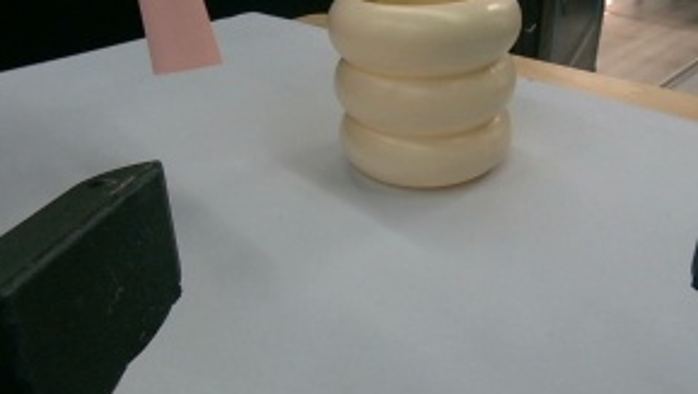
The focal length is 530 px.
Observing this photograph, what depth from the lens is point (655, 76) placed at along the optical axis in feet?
7.08

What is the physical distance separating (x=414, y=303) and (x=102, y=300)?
16.1 cm

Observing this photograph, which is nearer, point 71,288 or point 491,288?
point 71,288

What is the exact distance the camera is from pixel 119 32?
84.0cm

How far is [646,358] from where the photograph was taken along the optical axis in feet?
0.60

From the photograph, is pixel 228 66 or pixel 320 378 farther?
pixel 228 66

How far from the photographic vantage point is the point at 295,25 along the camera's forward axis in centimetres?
60.5

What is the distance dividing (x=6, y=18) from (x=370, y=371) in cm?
79.1

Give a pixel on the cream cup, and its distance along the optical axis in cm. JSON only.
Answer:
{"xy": [426, 80], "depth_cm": 25.8}

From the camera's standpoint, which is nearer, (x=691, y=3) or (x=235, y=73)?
(x=235, y=73)

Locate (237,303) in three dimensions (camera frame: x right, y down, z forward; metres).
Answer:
(-0.047, 0.045, 0.231)

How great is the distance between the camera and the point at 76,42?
80.8cm

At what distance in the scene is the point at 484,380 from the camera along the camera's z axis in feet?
0.60

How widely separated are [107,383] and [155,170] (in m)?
0.03

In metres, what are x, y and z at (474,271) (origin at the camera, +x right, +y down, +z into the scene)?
(0.056, 0.033, 0.232)

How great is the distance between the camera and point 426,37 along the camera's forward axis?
241mm

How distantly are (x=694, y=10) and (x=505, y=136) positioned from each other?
3518 millimetres

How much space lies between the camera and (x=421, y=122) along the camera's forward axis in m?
0.27
